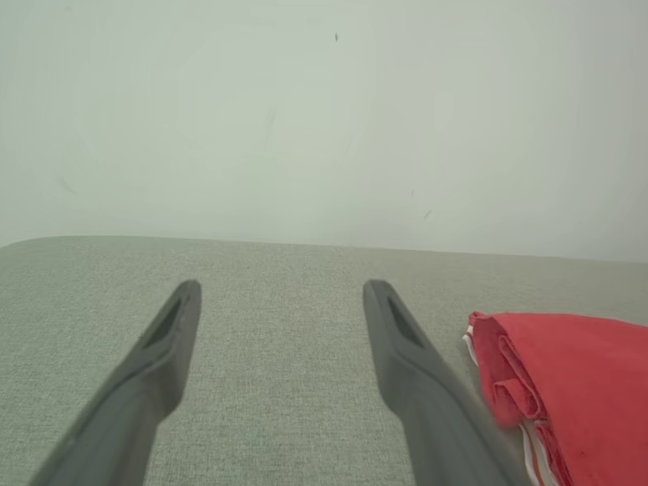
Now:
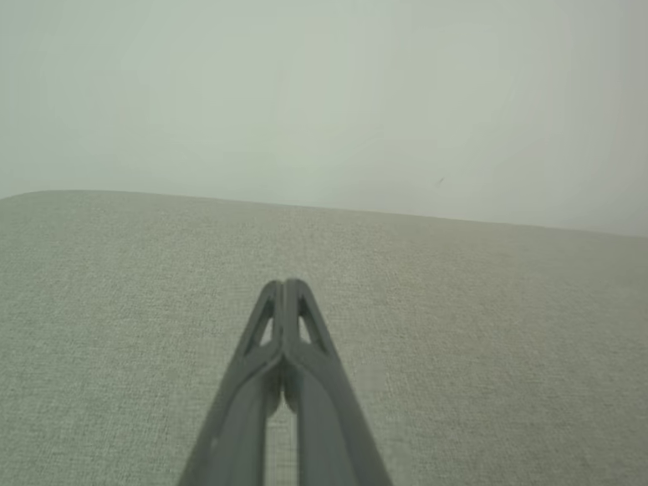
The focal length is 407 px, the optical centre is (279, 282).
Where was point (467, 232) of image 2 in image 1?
[453, 266]
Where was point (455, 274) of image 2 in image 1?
[442, 310]
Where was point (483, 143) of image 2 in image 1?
[465, 177]
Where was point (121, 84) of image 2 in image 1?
[117, 133]
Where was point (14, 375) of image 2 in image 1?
[22, 427]
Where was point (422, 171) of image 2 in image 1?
[408, 205]
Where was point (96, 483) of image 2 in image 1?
out of view
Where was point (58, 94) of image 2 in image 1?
[57, 144]
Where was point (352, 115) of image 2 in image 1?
[338, 155]
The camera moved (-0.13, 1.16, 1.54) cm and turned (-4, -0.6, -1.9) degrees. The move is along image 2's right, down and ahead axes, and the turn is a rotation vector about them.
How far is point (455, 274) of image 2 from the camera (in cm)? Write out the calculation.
Same point in image 1: (442, 310)
Lens distortion: small
With the camera's turn undone = (442, 310) rotated by (4, 0.6, 1.9) degrees = (446, 287)
Parallax in y = 287 - 274 = 13 px
Pixels from centre = 287 - 282 = 5 px
Depth = (focal length × move down - pixels from centre × move ahead) / parallax = (407 × 1.16 - 5 × 1.54) / 13 = (472.12 - 7.7) / 13 = 464.42 / 13 = 35.7 cm
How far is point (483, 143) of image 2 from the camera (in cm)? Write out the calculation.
Same point in image 1: (465, 177)
Lens distortion: small
With the camera's turn undone = (465, 177) rotated by (4, 0.6, 1.9) degrees = (478, 152)
Parallax in y = 152 - 143 = 9 px, too small to triangulate
Depth ≈ 62.2 cm
